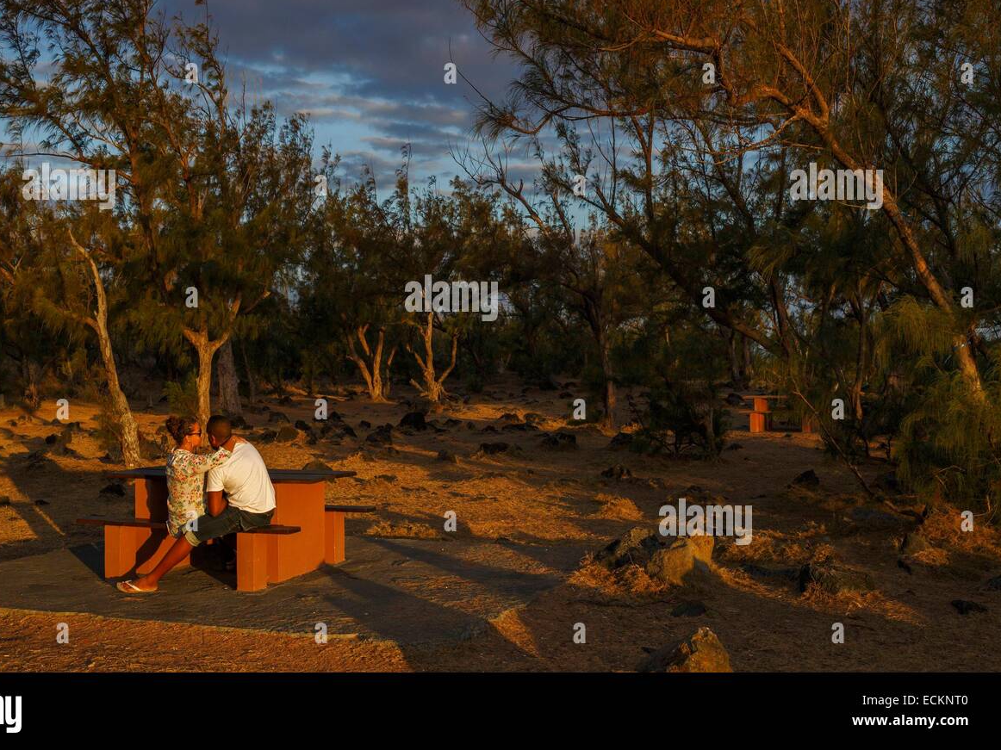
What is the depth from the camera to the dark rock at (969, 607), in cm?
644.1
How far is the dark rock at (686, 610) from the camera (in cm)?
639.5
